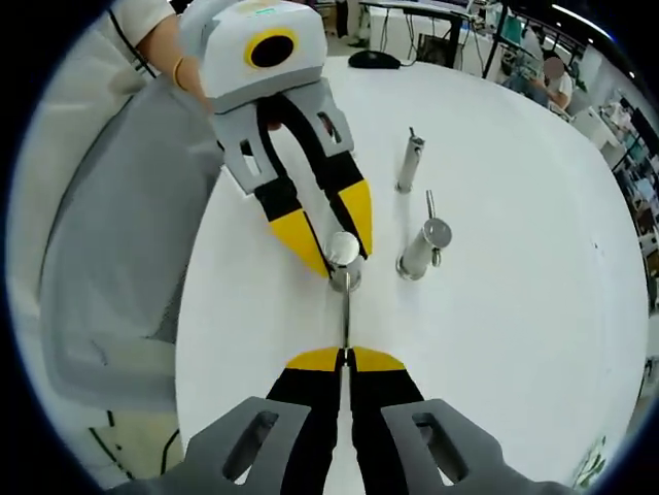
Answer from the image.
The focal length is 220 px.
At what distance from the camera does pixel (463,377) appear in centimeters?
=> 13.8 cm
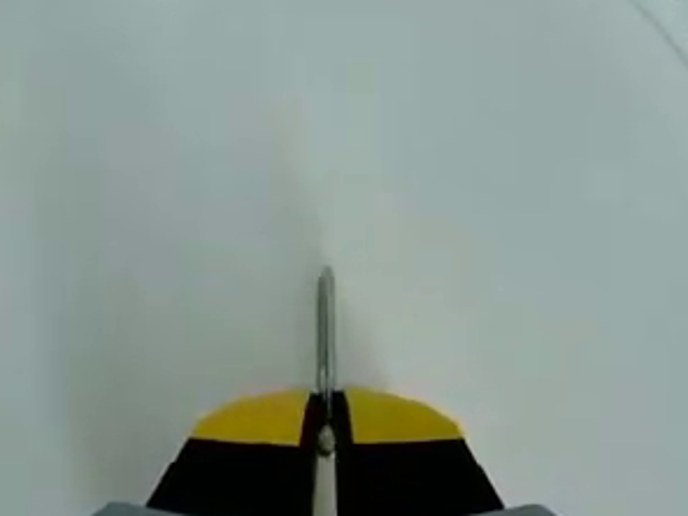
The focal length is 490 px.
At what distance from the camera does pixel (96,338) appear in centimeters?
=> 12.6 cm
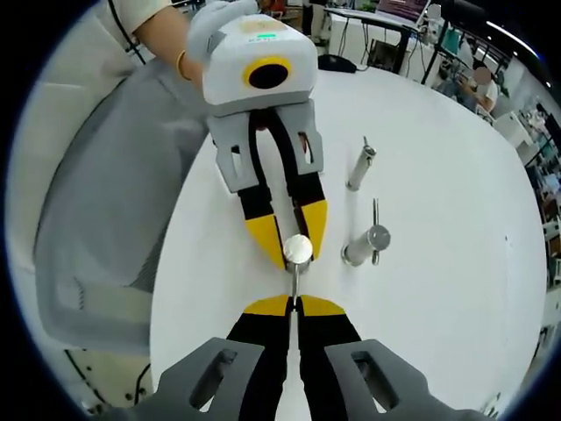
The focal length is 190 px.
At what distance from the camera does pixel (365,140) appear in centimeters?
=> 16.4 cm
